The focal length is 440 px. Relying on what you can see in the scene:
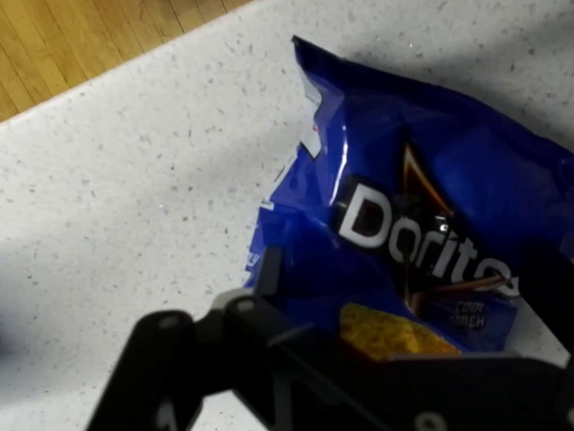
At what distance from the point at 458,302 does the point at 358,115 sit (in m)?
0.070

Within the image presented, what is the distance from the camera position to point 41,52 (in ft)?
3.763

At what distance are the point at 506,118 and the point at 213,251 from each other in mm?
141

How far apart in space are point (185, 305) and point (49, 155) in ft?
0.317

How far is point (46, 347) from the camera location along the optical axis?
26.2 cm

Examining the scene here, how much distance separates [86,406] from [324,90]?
0.240 meters

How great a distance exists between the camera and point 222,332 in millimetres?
114

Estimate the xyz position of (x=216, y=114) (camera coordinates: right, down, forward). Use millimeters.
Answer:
(-30, -43, 191)

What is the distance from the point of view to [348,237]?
0.460 feet

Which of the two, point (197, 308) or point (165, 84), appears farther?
point (197, 308)

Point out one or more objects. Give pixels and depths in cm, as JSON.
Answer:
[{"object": "counter", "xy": [114, 197], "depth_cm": 21.7}]

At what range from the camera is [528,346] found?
0.651 feet

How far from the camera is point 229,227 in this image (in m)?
0.209

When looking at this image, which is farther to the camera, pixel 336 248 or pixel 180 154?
pixel 180 154

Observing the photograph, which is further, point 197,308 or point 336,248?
point 197,308

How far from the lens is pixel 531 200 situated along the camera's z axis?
0.142 m

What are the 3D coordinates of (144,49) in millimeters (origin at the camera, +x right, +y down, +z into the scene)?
(-341, -398, 1088)

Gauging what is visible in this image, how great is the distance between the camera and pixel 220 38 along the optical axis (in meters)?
0.180
